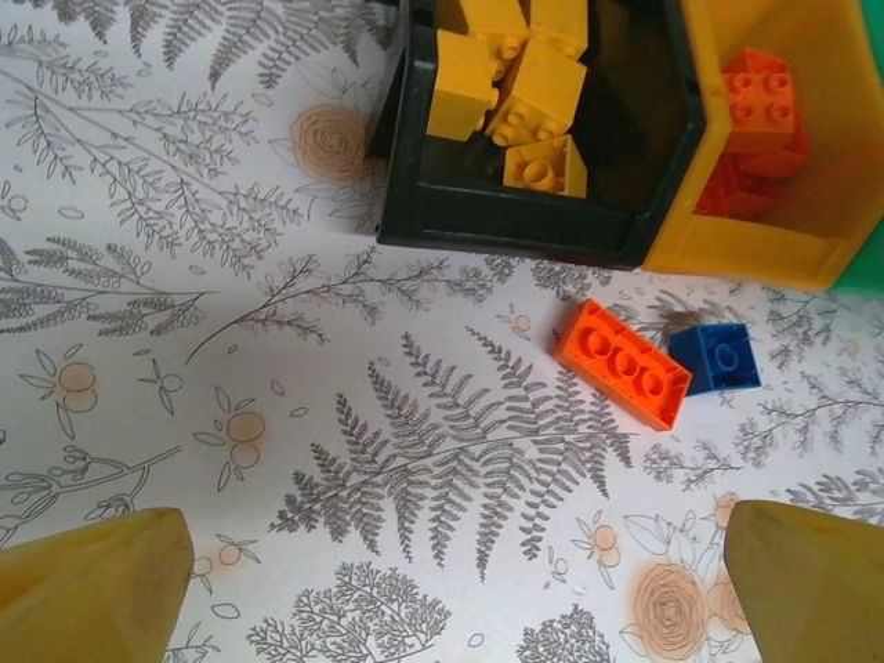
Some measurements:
If the picture loses rows of pixels from its bottom, does the small yellow-orange lego located at (542,86) outlast the blue brick located at (713,351)?
a. yes
b. no
a

Suppose a caption reads 'the blue brick located at (713,351) appears on the right side of the small yellow-orange lego located at (542,86)'. Is the caption correct?
a. no
b. yes
b

Shifting the blue brick located at (713,351) which way, right or left in the camera view, would widen the horizontal gap between it and the small yellow-orange lego located at (542,86)?
a. left
b. right
b

